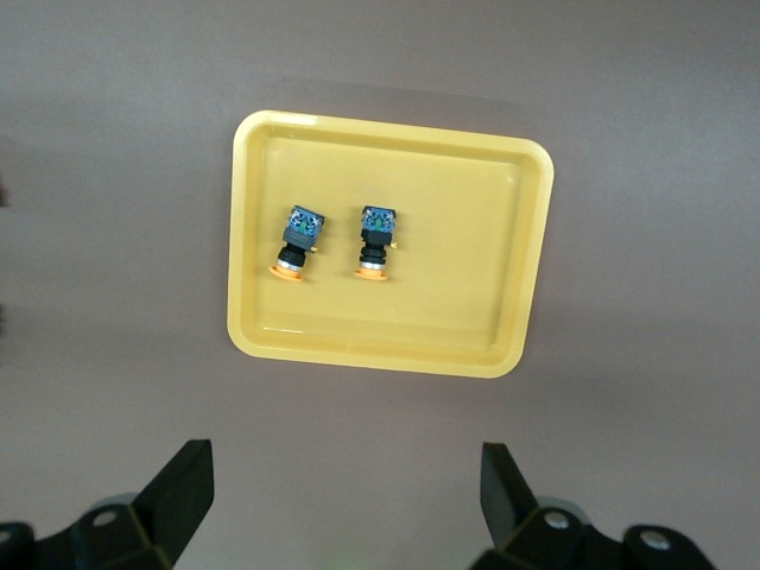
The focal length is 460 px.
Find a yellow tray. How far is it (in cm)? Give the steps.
Position in the image: (468, 192)
Opposite edges: (230, 230), (536, 262)
Apparent size = sqrt((536 - 230)^2 + (262 - 230)^2) = 308 px
Actual size ≈ 33.7 cm
Distance from the camera = focal length * actual size / apparent size = 460 * 33.7 / 308 = 50.3 cm
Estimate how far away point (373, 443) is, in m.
0.576
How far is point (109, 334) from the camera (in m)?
0.542
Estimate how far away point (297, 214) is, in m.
0.489
